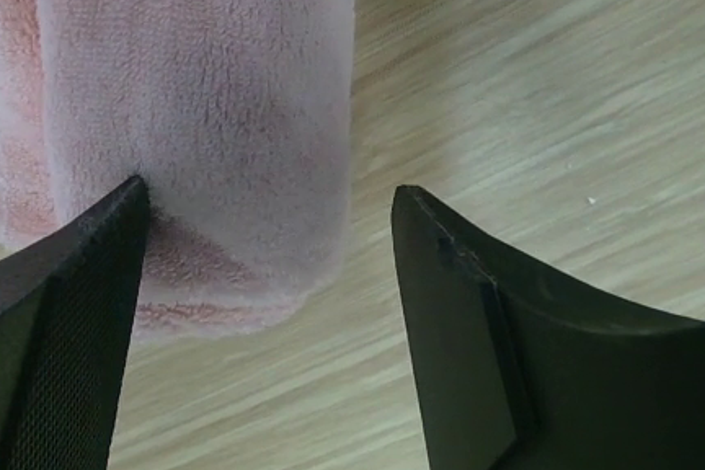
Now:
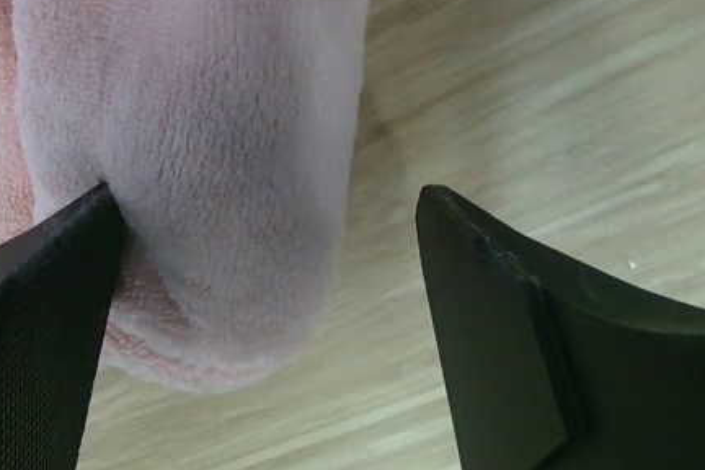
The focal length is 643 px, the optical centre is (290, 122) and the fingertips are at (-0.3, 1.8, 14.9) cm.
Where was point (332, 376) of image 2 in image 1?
[323, 317]
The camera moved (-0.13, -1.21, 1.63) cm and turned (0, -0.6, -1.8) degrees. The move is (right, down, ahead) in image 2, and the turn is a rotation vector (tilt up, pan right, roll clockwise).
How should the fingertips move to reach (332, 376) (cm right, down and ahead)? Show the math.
Same point in image 1: (323, 317)
Lens distortion: small
Without the rotation = (323, 317) rotated by (0, 0.6, 1.8) degrees = (324, 318)
Disparity in y = 318 - 376 = -58 px
Pixels from centre = 318 - 122 = 196 px
Depth = (focal length * move down - pixels from centre * move ahead) / disparity = (643 * (-1.21) - 196 * 1.63) / (-58) = (-778.03 - 319.48) / (-58) = -1097.51 / (-58) = 18.9 cm
Right of the camera = (x - centre x) * depth / focal length = (332 - 290) * 18.9 / 643 = 1.2 cm
Down from the camera = (y - centre y) * depth / focal length = (376 - 122) * 18.9 / 643 = 7.5 cm
Offset = (right, down, depth) - fingertips = (1.2, 7.5, 18.9) - (-0.3, 1.8, 14.9) = (1.5, 5.7, 4.0) cm
Is that point where the fingertips would close? no
